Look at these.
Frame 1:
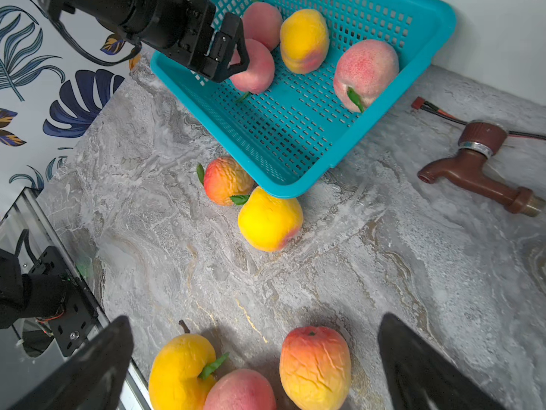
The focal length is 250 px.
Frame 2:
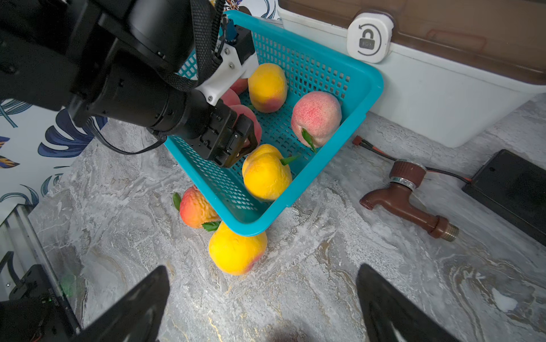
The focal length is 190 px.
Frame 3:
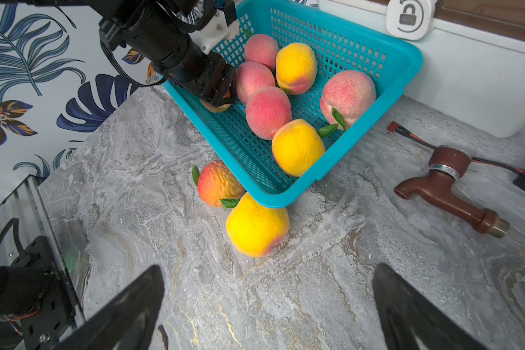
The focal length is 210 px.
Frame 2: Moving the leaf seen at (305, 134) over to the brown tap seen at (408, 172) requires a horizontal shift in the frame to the right.
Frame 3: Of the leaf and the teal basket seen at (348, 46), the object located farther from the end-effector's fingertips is the teal basket.
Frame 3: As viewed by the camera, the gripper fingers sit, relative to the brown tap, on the left.
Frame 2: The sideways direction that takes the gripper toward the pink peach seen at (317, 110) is right.
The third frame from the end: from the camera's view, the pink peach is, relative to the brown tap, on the left.
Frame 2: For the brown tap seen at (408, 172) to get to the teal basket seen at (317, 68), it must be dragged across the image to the left.
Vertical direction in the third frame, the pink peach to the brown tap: down.
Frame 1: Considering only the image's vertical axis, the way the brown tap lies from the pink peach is down.
